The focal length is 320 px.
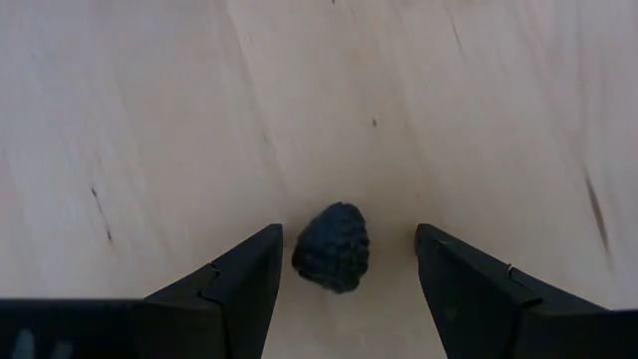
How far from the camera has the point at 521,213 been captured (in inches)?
4.34

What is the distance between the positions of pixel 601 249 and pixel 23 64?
21.7 centimetres

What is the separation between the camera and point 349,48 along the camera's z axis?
0.380 ft

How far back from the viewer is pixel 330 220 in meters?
0.105

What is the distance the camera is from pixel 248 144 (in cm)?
11.5

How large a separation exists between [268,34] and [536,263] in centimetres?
12.4

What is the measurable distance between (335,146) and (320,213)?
2.4 centimetres

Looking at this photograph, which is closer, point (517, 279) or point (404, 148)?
point (517, 279)

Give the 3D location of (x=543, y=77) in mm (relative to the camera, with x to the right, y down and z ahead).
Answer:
(78, -37, 113)

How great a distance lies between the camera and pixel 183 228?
0.113m

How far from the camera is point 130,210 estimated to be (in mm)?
114

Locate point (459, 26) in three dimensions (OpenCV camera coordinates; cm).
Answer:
(4.9, -5.6, 11.5)

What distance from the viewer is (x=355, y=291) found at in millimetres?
110

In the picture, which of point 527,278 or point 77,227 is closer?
point 527,278

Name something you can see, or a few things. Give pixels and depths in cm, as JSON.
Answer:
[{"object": "dark purple-black berry", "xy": [332, 250], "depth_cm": 10.2}]

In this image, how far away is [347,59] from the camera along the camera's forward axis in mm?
116

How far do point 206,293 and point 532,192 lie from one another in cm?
10.8

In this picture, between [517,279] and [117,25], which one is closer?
[517,279]
